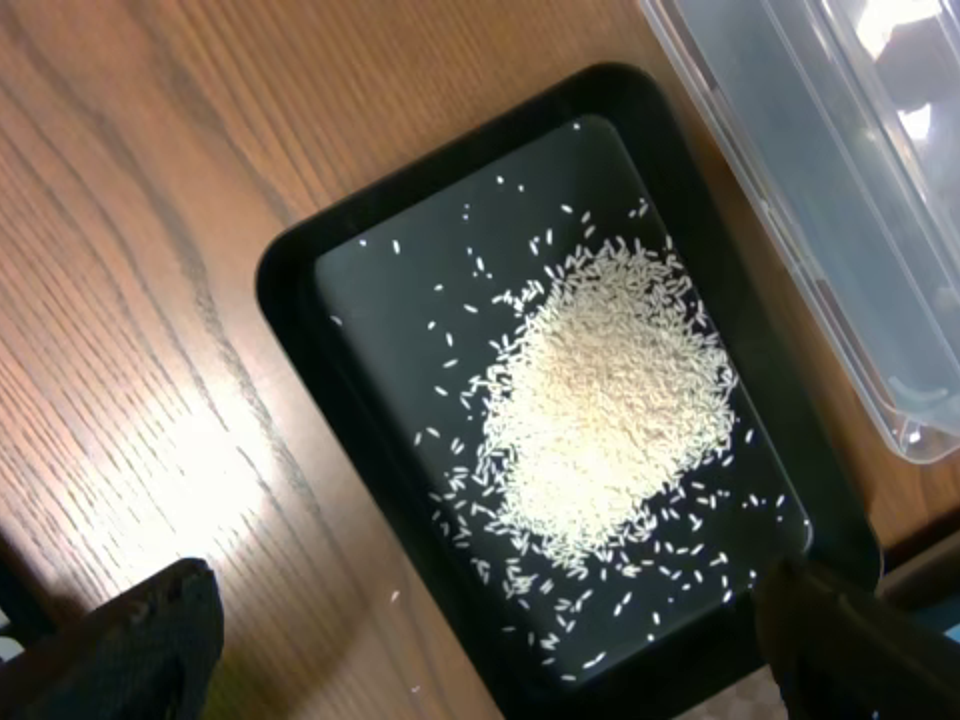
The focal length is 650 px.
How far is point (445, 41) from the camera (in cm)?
29.2
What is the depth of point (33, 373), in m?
0.292
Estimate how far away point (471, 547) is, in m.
0.314
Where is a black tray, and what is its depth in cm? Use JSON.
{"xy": [585, 151], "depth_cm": 30.0}
